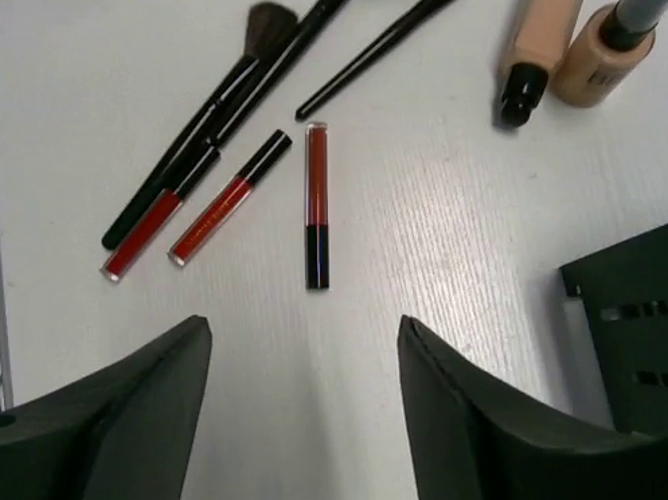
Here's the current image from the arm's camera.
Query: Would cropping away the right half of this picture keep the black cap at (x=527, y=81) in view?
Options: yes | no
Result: no
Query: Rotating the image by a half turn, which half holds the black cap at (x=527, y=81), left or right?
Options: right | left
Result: left
